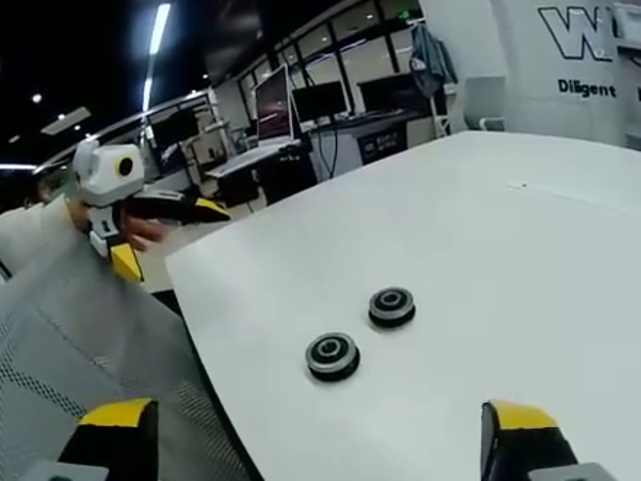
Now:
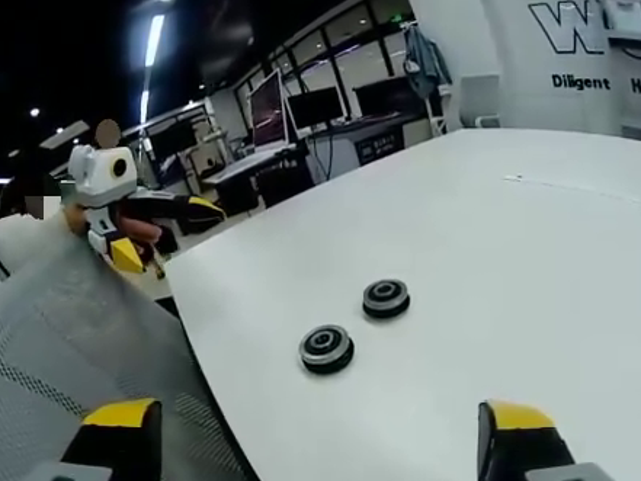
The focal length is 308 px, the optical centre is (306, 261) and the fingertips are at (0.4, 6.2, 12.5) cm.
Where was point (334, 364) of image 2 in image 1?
[341, 373]
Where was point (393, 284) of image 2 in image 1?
[399, 293]
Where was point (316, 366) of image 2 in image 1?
[322, 374]
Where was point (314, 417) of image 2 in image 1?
[321, 425]
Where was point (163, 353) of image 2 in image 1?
[165, 354]
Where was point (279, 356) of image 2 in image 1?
[286, 362]
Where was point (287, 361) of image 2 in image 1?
[293, 367]
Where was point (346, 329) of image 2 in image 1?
[352, 337]
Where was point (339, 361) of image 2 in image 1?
[345, 369]
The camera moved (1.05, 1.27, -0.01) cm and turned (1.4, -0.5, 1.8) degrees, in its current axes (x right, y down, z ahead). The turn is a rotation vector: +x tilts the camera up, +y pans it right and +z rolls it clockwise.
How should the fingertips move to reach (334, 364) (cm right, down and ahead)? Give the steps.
Same point in image 1: (341, 373)
Lens distortion: too large to triangulate
Depth ≈ 22.8 cm
Right of the camera ≈ 2.2 cm
Down from the camera ≈ 8.0 cm
From the fingertips = (right, down, depth) - fingertips = (2.2, 8.0, 22.8) - (0.4, 6.2, 12.5) = (1.8, 1.8, 10.3) cm
Between the fingers? no
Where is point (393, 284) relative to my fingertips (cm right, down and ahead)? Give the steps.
Same point in image 1: (399, 293)
Lens distortion: small
Corrected for the turn = (399, 293) rotated by (-1.4, 0.5, -1.8) degrees = (403, 298)
Disparity in y = 298 - 284 = 14 px
Pixels from centre = 298 - 261 = 37 px
Depth = (focal length × move down - pixels from centre × move ahead) / disparity = (308 × 1.27 - 37 × (-0.01)) / 14 = (391.16 - (-0.37)) / 14 = 391.53 / 14 = 28.0 cm
Right of the camera ≈ 8.1 cm
Down from the camera ≈ 2.1 cm
From the fingertips = (right, down, depth) - fingertips = (8.1, 2.1, 28.0) - (0.4, 6.2, 12.5) = (7.7, -4.1, 15.5) cm
Between the fingers? no
